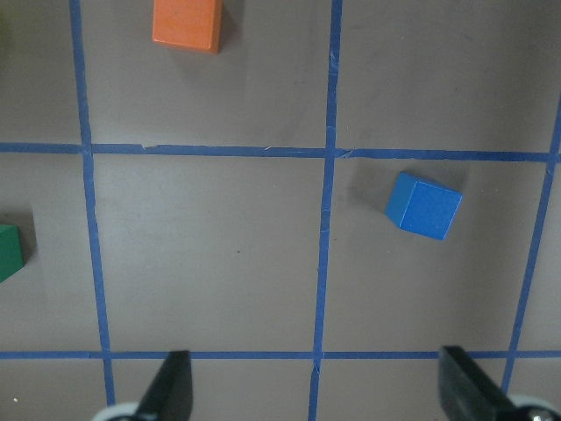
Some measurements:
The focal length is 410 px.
In gripper coordinates, how is the blue block at [423, 206] offset from the fingertips? (in m) Round it. Just the number. Use signs: + is right and up and forward.
(+0.12, +0.04, +0.23)
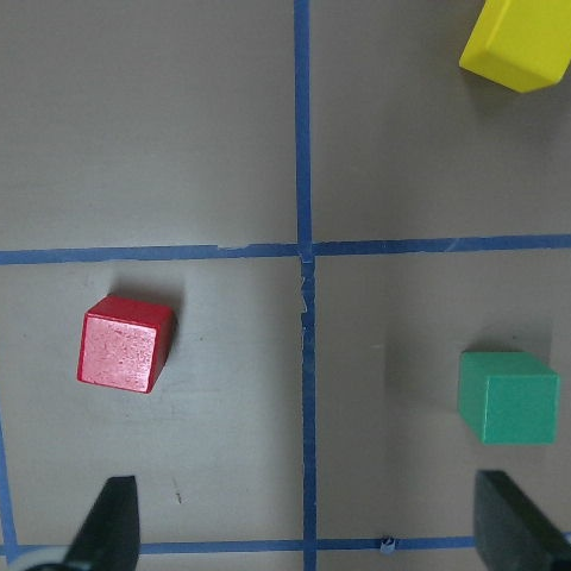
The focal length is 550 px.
In gripper coordinates, how is the red block at [127, 332] offset from the fingertips? (in m) Round it. Just the number. Count right and up and forward as positive.
(-0.10, +0.01, +0.19)
